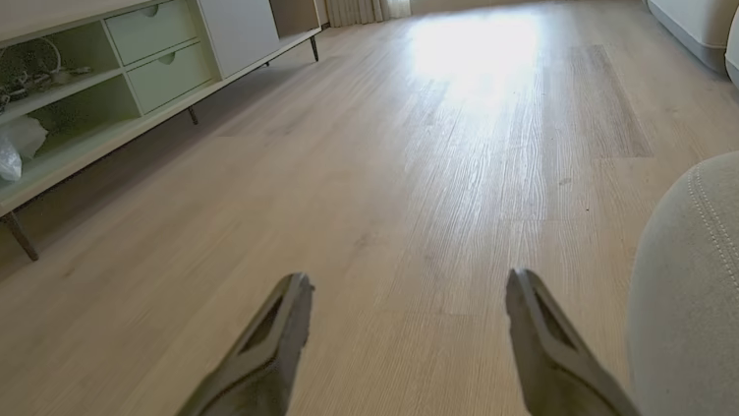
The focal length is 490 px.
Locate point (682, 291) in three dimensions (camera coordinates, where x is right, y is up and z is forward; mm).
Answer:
(250, -67, 373)

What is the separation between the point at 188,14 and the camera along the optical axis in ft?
5.677

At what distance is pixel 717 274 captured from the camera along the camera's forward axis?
1.085 ft

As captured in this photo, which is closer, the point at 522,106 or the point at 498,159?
the point at 498,159

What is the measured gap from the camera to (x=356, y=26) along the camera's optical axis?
3584 millimetres

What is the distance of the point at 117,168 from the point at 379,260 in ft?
3.973

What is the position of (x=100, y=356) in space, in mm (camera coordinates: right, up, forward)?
(-484, -269, 913)

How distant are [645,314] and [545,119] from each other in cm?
110.7

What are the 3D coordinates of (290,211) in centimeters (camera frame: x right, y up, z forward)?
(-19.6, -1.2, 124.6)

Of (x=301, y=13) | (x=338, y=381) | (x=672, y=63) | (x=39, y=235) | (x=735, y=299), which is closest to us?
(x=735, y=299)

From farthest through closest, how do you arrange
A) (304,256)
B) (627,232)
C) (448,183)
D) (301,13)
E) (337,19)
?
(337,19)
(301,13)
(448,183)
(304,256)
(627,232)

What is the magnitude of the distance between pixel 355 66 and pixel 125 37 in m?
1.204

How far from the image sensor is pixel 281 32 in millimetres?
2345

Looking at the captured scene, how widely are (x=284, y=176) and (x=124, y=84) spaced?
0.560 meters

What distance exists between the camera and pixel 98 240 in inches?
51.98

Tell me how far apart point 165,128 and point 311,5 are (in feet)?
3.341

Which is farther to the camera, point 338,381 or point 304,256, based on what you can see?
point 304,256

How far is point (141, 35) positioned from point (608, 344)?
1528 millimetres

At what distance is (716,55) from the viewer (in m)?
1.452

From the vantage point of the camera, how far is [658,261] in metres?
0.437

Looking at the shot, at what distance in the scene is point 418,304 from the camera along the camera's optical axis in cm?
85.4

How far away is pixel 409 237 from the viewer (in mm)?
1044

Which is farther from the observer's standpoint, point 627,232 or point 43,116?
point 43,116
